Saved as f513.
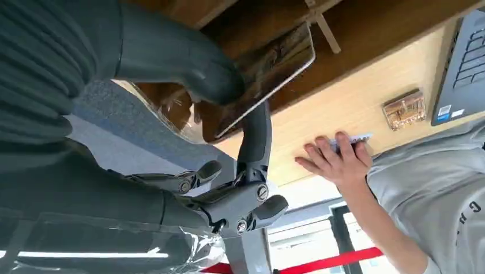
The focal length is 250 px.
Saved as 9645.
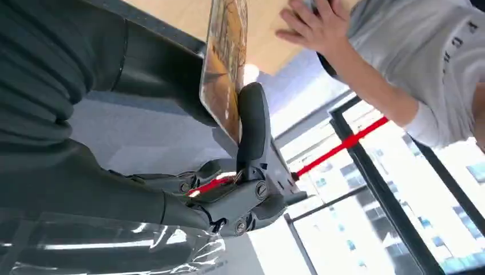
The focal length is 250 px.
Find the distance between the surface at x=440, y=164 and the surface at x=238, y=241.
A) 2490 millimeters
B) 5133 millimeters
A

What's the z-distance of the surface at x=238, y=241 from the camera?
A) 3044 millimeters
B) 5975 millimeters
A

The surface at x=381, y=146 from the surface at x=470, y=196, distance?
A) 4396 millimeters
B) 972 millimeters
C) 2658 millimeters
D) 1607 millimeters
B

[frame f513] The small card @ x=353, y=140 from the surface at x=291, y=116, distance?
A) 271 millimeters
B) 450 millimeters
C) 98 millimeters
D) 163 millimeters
D

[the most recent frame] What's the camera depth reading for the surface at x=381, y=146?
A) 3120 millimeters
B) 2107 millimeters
A

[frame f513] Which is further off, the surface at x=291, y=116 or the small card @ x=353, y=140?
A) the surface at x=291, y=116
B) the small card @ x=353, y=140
B

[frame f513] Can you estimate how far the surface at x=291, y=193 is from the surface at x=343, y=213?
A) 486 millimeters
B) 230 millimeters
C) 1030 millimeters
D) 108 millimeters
C

